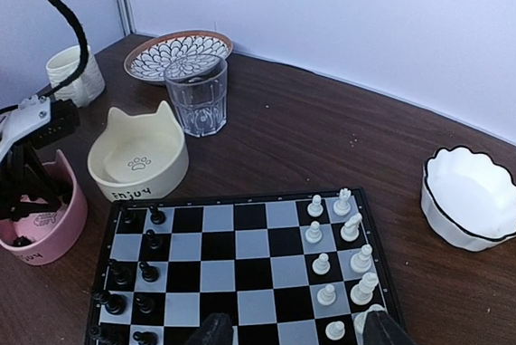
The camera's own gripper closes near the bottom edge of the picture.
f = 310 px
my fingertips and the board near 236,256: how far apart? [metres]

0.190

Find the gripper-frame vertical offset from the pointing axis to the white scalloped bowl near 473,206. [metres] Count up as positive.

-0.097

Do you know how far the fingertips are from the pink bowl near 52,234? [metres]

0.293

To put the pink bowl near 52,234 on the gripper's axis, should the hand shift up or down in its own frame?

down

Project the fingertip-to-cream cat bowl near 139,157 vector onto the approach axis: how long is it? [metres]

0.271

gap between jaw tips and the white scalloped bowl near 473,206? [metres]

0.330

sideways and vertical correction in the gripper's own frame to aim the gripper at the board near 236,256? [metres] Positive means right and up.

[-0.055, -0.100]

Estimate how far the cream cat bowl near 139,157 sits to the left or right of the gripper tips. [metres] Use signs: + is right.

-0.201

